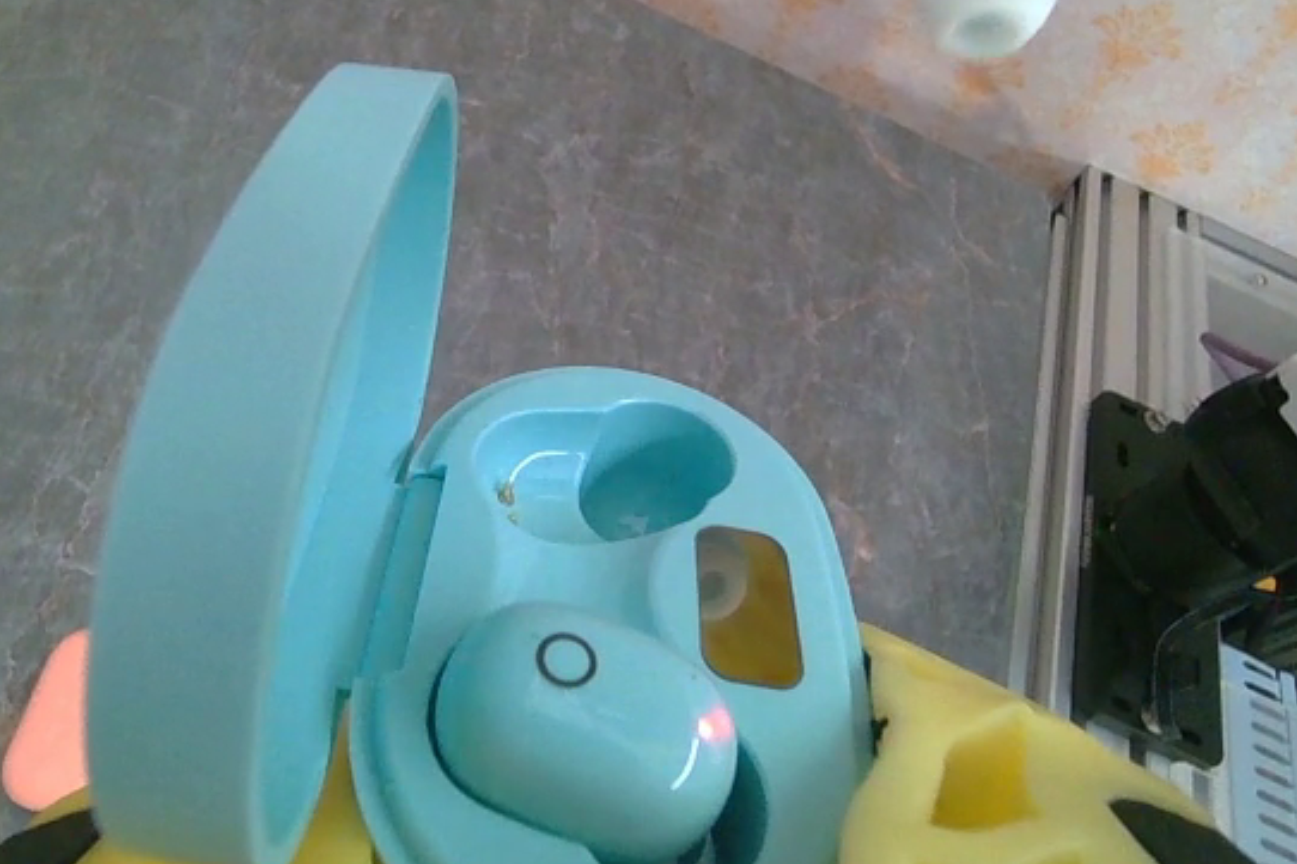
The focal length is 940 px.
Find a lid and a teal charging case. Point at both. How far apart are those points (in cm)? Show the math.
Lid: pixel (283, 398), depth ~ 4.7 cm
Teal charging case: pixel (283, 470), depth ~ 4.5 cm
Difference across the image ~ 0.3 cm
Depth difference = 4.7 - 4.5 = 0.2 cm
Straight-line distance = sqrt(difference across the image**2 + depth difference**2) = sqrt(0.3**2 + 0.2**2) = 0.4 cm
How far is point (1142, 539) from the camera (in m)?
0.456
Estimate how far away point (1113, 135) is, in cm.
66.1
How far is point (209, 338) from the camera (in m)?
0.050
